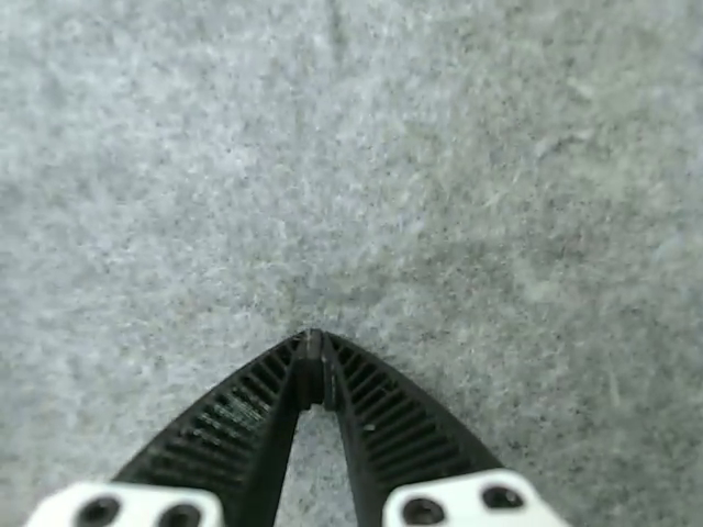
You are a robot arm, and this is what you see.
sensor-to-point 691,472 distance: 4.9 inches.
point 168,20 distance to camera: 4.7 inches.
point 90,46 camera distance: 4.7 inches.
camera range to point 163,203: 4.7 inches.
